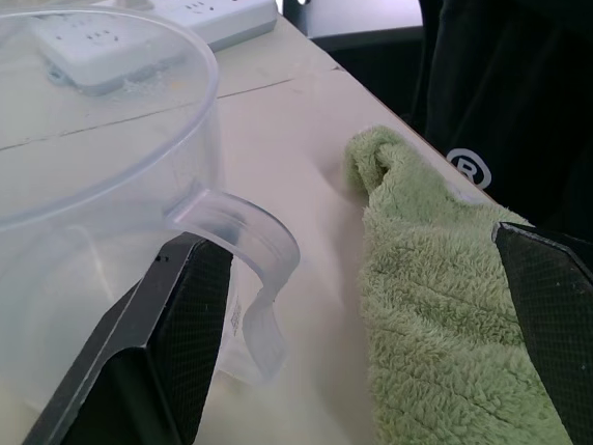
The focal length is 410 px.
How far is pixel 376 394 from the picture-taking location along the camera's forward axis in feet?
0.40

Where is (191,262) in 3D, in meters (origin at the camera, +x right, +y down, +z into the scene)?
(-0.018, 0.007, 0.071)

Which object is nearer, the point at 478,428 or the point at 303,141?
the point at 478,428

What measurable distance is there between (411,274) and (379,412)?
0.159 feet

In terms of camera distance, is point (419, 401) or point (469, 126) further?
point (469, 126)

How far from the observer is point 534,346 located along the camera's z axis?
0.265 ft

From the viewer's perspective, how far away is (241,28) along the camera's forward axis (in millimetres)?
349

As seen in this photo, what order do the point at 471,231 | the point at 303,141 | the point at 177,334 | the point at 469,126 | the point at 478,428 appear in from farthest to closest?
the point at 469,126, the point at 303,141, the point at 471,231, the point at 478,428, the point at 177,334

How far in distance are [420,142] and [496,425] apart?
18.1cm

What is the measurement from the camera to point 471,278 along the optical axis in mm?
139

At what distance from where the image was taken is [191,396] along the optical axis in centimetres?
6.9

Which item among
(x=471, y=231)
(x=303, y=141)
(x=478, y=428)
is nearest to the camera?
(x=478, y=428)

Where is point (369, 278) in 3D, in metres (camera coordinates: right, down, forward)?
(0.027, 0.020, 0.150)

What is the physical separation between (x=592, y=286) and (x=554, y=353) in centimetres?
1.7

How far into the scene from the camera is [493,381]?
117mm

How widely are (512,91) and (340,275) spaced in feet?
0.74

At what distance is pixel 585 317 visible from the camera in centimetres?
6.5

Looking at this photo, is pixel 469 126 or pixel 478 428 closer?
pixel 478 428

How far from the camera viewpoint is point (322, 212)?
8.41 inches

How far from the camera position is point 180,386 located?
0.214ft

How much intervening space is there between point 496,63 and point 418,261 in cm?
23.7

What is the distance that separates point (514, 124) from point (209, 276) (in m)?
0.32

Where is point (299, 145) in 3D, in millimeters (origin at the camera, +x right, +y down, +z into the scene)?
(2, -48, 254)
